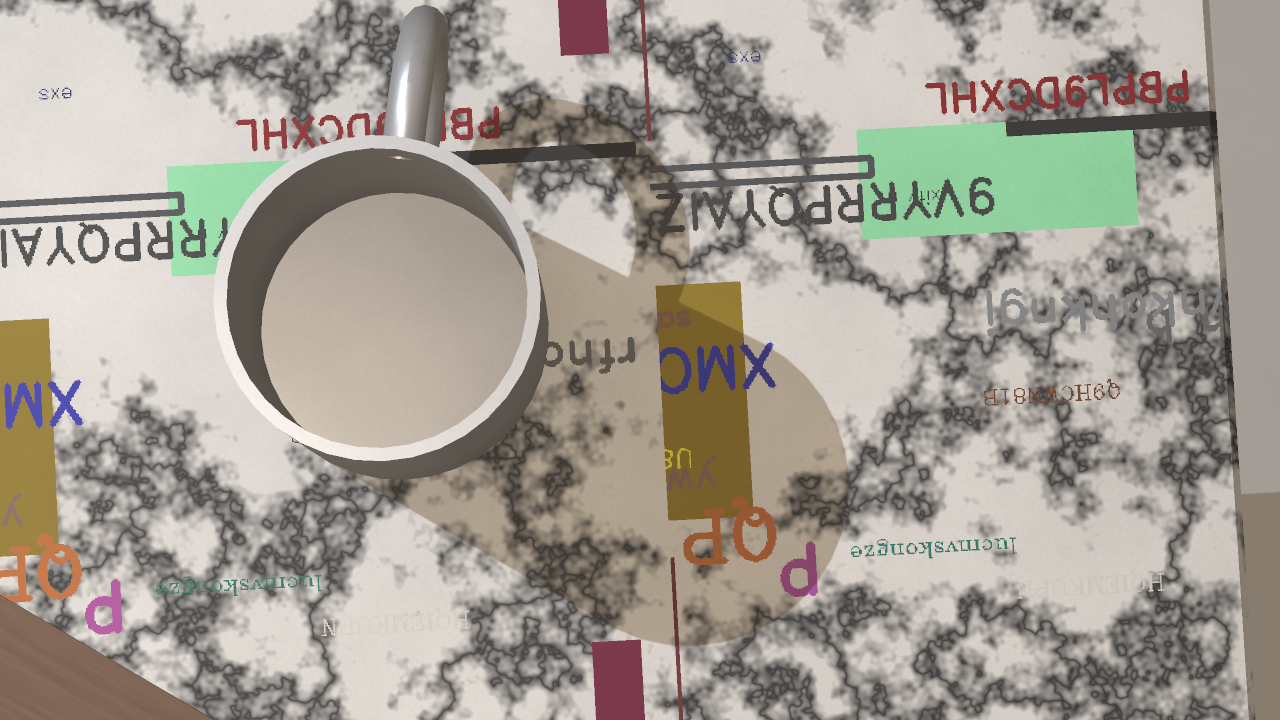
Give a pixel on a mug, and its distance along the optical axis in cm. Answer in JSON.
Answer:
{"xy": [385, 290], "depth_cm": 102.4}

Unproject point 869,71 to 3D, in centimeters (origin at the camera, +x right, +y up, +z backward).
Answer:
(5.7, 7.2, -103.2)

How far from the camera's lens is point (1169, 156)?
1031mm

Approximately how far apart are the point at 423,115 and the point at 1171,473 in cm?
21.4

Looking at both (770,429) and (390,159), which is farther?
(770,429)

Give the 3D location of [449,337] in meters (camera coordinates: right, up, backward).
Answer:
(-0.047, 0.006, -1.023)

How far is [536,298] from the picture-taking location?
0.94 meters

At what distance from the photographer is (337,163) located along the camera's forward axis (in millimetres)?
953

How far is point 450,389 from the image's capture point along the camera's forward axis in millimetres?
1022

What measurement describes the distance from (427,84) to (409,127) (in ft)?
0.04

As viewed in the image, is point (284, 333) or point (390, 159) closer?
point (390, 159)

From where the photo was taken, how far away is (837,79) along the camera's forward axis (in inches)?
40.64

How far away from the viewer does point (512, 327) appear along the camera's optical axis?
3.357ft

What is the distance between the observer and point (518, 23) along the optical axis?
1.03 m

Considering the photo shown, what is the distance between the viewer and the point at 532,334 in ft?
3.07

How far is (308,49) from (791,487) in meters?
0.16

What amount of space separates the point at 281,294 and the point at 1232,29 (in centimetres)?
101.0
